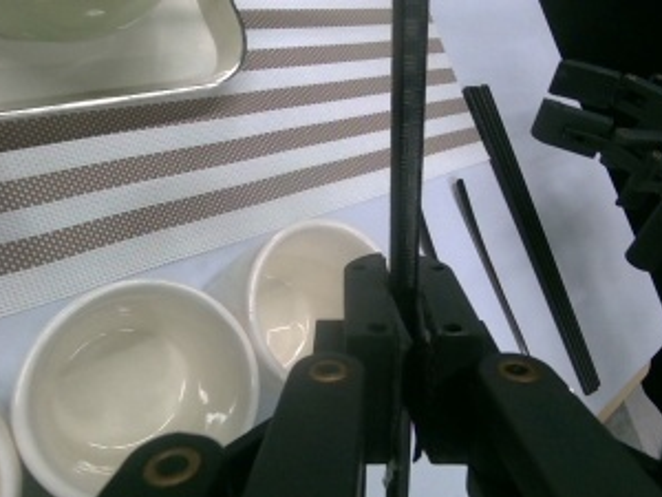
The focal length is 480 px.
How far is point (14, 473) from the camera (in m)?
0.110
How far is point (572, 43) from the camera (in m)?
0.454
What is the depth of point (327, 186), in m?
0.260
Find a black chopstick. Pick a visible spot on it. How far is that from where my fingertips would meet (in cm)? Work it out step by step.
Where the fingertips would meet: pixel (387, 296), depth ≈ 11.4 cm
Black chopstick: pixel (477, 93), depth ≈ 34.3 cm
Forward = object depth - fingertip depth = 34.3 - 11.4 = 22.9 cm
Right of the fingertips ≈ 8.4 cm
Down from the fingertips ≈ -13.0 cm
Distance = √(forward² + right² + down²) = √(22.9² + 8.4² + (-13.0)²) = 27.6 cm
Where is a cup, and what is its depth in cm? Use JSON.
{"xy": [140, 372], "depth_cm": 18.5}
